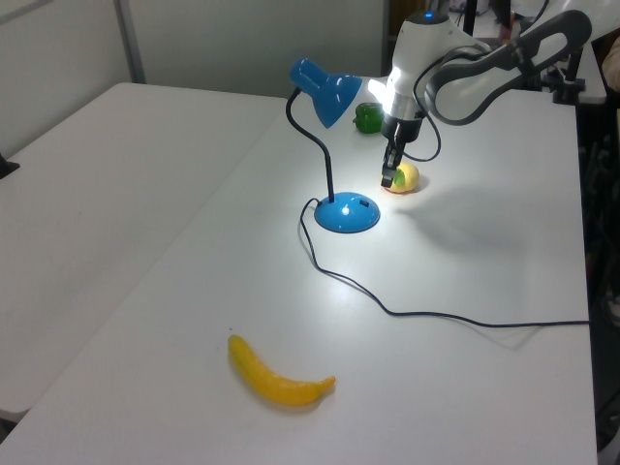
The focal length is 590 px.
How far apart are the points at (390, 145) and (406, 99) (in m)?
0.107
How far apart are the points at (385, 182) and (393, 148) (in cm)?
10.1
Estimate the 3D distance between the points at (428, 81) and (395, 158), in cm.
16.7
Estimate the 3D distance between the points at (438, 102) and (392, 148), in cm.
19.7
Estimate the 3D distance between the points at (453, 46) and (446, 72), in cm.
9.2
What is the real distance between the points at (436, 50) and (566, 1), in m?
0.212
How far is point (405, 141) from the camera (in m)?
1.117
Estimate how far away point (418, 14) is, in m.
0.999
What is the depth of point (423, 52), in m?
0.990
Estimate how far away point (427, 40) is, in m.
0.977
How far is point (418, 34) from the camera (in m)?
0.976
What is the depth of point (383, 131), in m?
1.126
